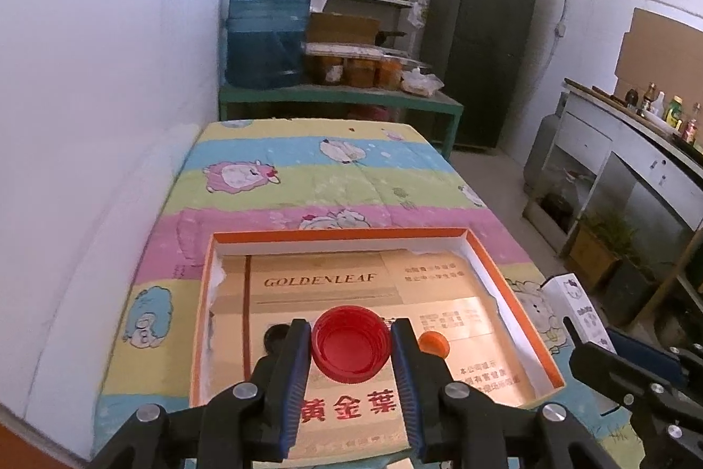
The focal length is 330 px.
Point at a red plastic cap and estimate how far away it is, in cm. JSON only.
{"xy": [350, 349], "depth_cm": 12.3}
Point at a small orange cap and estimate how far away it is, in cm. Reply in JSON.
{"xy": [433, 343], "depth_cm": 27.0}
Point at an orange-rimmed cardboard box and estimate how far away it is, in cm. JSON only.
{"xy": [335, 233], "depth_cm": 35.1}
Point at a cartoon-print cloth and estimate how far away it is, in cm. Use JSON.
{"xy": [302, 180], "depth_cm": 48.6}
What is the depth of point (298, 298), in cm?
30.0
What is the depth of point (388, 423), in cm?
22.3
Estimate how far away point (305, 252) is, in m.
0.355
